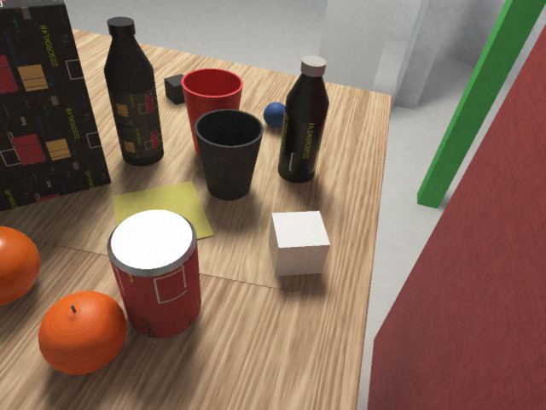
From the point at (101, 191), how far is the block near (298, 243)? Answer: ~282mm
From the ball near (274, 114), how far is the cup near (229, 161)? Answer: ~198mm
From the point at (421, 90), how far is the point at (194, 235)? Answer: ~2561mm
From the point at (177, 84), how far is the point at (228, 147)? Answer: ~287mm
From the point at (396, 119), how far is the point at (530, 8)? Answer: ~1239mm
